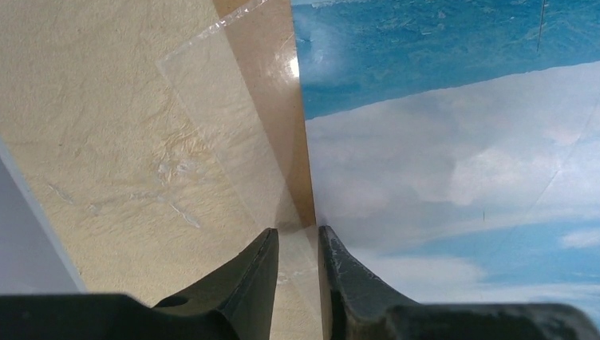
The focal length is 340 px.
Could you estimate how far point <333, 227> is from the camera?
Somewhere near 151 millimeters.
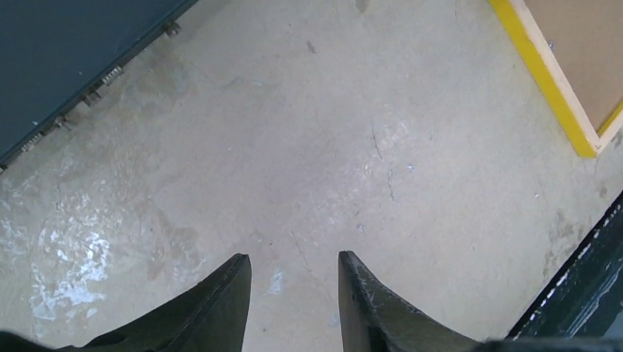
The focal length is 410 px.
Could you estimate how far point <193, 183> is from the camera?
Somewhere near 302 millimeters.
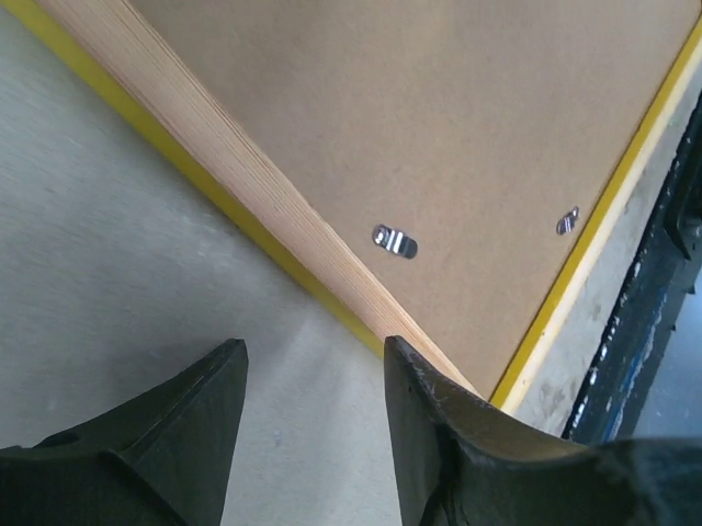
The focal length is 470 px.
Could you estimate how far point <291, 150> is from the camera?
Somewhere near 141 millimeters.
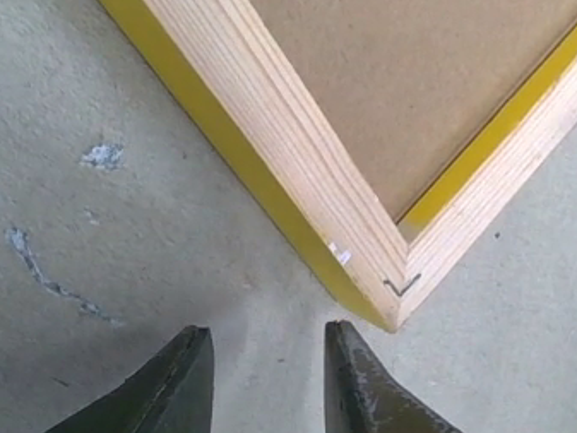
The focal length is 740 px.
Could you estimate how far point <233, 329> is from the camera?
Somewhere near 163 millimeters.
